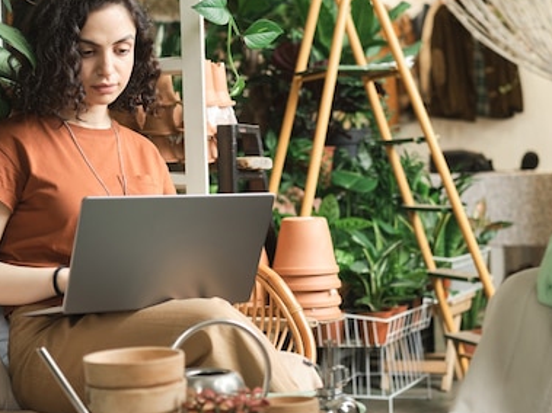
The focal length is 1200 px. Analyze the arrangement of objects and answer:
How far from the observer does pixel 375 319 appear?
4.25 m

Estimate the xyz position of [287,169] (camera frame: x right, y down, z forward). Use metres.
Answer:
(0.05, -0.16, 5.11)

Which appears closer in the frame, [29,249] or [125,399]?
[125,399]

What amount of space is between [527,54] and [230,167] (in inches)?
141

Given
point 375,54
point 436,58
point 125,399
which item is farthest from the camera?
point 436,58

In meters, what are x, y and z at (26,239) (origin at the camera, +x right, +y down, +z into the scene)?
(-0.52, 0.07, 2.53)

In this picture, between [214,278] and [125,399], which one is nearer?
[125,399]

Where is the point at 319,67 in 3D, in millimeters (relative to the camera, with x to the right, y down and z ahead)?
(164, -523, 4509)

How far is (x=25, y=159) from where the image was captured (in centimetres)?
255

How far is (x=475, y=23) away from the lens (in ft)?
23.0

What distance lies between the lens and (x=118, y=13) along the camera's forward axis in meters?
2.68

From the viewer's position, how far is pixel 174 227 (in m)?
2.24

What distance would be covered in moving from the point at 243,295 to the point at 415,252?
8.36 feet

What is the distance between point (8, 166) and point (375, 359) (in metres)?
2.60

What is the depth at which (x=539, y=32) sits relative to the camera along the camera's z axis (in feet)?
20.4

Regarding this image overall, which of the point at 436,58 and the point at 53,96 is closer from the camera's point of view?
the point at 53,96

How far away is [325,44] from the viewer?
5032mm

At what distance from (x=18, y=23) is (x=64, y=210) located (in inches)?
25.3

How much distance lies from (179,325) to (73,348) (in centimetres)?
23

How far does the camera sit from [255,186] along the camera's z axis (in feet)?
11.5

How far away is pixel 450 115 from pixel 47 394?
20.5ft

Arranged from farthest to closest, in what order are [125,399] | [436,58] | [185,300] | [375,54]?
[436,58], [375,54], [185,300], [125,399]

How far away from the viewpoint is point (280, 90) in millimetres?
5199
